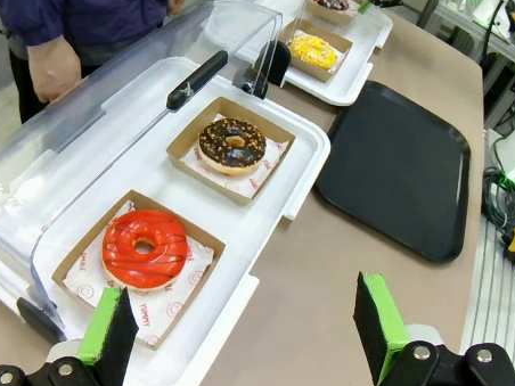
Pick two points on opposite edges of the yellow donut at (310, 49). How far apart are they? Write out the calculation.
Real span ≈ 9.1 cm
Opposite edges: (291, 42), (336, 58)
Span in pixels = sqrt((336 - 291)^2 + (58 - 42)^2) = 48 px
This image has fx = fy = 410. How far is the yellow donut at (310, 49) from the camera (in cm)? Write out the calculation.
Depth = focal length * real span / span in pixels = 410 * 9.1 / 48 = 77.7 cm
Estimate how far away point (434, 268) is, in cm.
53.4
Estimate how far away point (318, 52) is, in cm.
73.2
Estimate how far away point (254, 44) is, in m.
0.56
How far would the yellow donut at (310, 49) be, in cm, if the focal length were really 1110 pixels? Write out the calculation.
Depth = focal length * real span / span in pixels = 1110 * 9.1 / 48 = 210.4 cm
